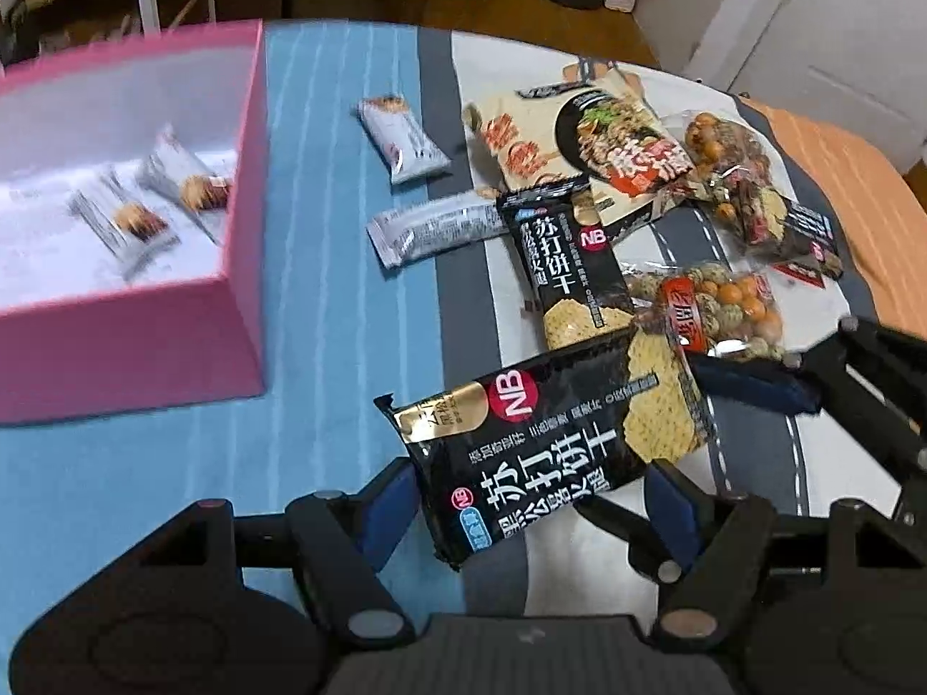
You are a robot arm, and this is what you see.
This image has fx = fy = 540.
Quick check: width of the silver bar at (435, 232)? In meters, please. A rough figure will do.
0.03 m
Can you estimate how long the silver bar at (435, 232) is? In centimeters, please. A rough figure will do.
8 cm
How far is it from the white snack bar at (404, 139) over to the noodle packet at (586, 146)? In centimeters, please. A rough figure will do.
13 cm
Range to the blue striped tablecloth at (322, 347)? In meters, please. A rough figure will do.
0.29 m
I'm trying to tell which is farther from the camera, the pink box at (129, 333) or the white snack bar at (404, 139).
the white snack bar
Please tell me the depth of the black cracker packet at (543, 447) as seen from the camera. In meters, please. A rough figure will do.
0.17 m
